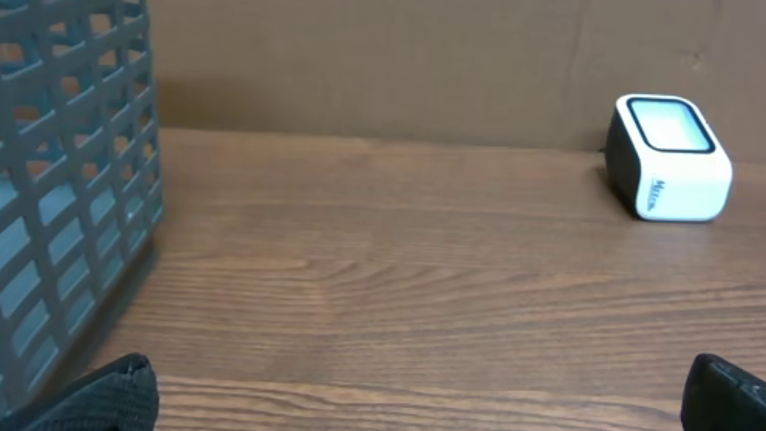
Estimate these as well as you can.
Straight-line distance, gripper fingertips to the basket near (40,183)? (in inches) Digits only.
8.3
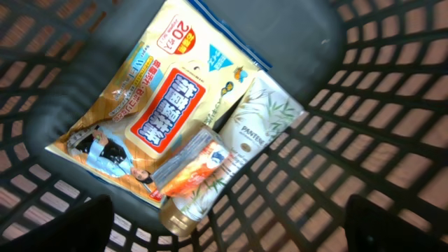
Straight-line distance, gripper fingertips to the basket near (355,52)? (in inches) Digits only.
10.3
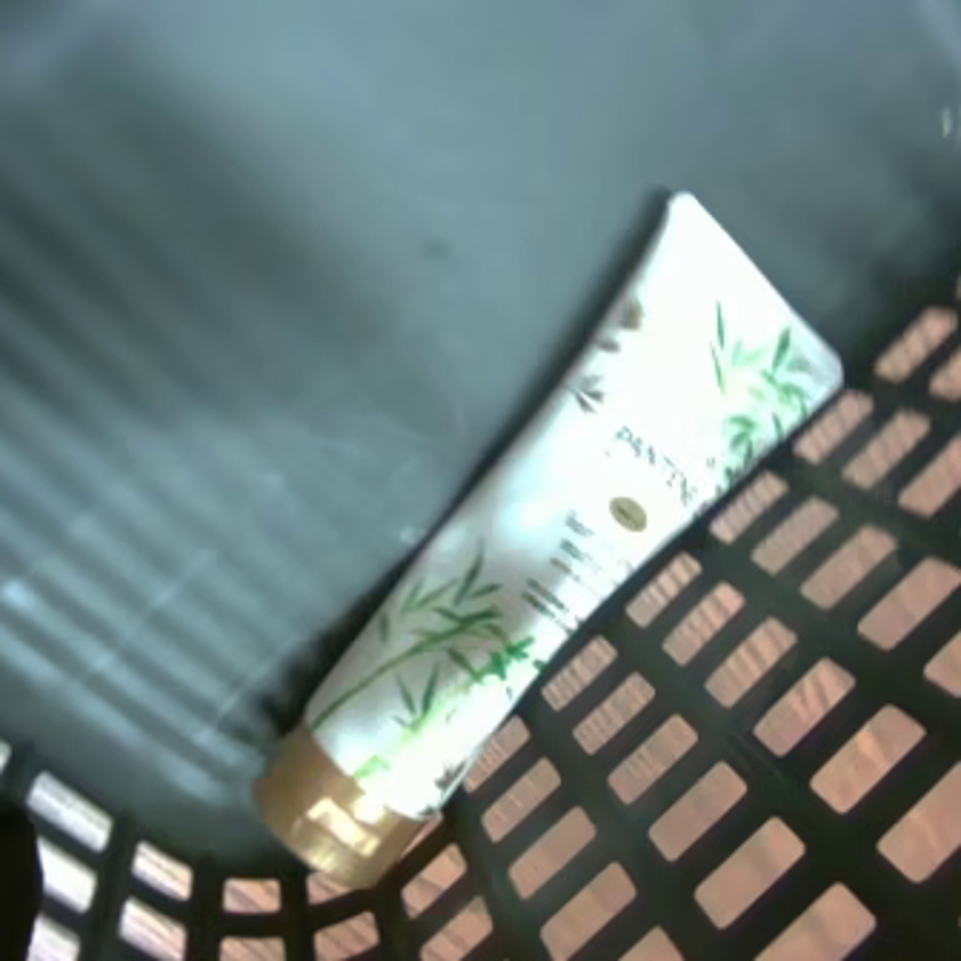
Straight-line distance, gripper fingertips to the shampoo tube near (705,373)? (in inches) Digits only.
7.6
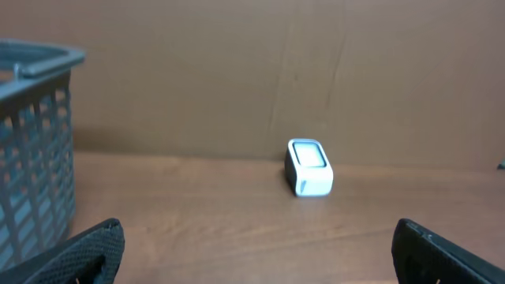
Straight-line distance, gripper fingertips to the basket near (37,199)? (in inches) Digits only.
11.9
